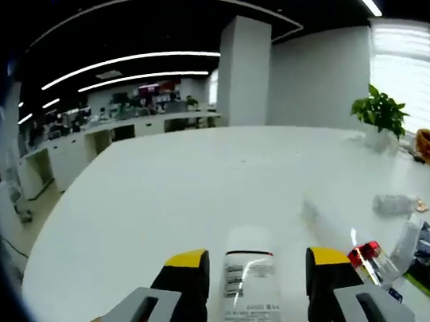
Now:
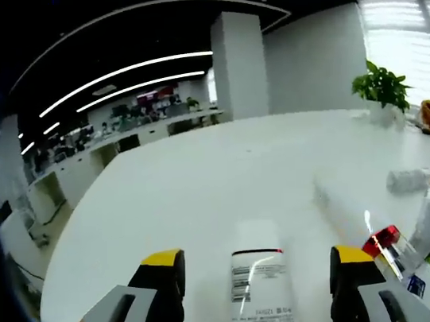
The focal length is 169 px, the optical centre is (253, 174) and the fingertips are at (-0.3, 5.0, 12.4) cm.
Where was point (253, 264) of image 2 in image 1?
[247, 263]
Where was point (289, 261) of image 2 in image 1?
[277, 266]
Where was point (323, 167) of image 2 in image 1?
[314, 184]
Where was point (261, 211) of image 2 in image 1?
[252, 217]
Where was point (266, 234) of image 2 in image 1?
[258, 240]
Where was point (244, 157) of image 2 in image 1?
[239, 166]
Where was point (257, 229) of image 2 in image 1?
[251, 233]
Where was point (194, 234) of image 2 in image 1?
[187, 232]
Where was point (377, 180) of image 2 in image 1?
[364, 202]
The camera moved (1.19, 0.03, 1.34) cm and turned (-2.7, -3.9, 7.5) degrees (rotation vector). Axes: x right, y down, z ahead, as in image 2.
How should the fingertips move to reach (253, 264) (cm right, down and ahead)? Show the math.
Match in image 1: (247, 263)
Lens distortion: significant, but it mostly cancels in the depth
With the camera's turn undone = (247, 263) rotated by (2.7, 3.9, -7.5) degrees = (269, 253)
Parallax in x = 269 - 253 = 16 px
Pixels from centre = 269 - 253 = 16 px
Depth = (focal length · move right - pixels from centre · move ahead) / parallax = (169 · 1.19 - 16 · 1.34) / 16 = (201.11 - 21.44) / 16 = 179.67 / 16 = 11.2 cm
Right of the camera ≈ 0.1 cm
Down from the camera ≈ 6.6 cm
Offset = (right, down, depth) - fingertips = (0.1, 6.6, 11.2) - (-0.3, 5.0, 12.4) = (0.4, 1.6, -1.2) cm
Would closing now pinch that exact spot? maybe
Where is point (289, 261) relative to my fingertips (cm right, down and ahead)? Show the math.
Match in image 1: (277, 266)
Lens distortion: significant, but it mostly cancels in the depth
With the camera's turn undone = (277, 266) rotated by (2.7, 3.9, -7.5) degrees = (299, 253)
Parallax in x = 299 - 289 = 10 px
Pixels from centre = 299 - 253 = 46 px
Depth = (focal length · move right - pixels from centre · move ahead) / parallax = (169 · 1.19 - 46 · 1.34) / 10 = (201.11 - 61.64) / 10 = 139.47 / 10 = 13.9 cm
Right of the camera ≈ 3.4 cm
Down from the camera ≈ 8.0 cm
Offset = (right, down, depth) - fingertips = (3.4, 8.0, 13.9) - (-0.3, 5.0, 12.4) = (3.7, 3.0, 1.5) cm
Would closing now pinch that exact spot? no
